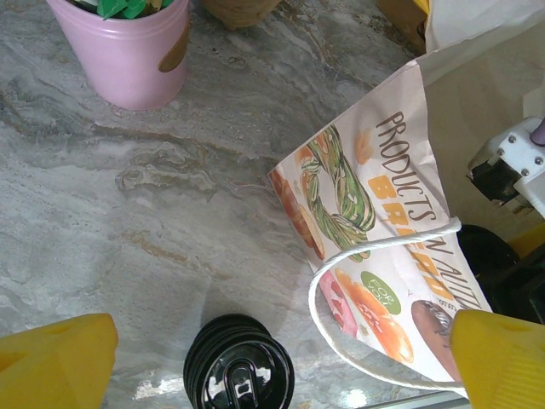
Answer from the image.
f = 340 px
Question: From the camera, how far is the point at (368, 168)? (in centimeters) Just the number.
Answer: 18.7

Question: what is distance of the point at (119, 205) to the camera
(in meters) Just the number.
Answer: 0.353

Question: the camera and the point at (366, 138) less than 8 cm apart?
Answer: no

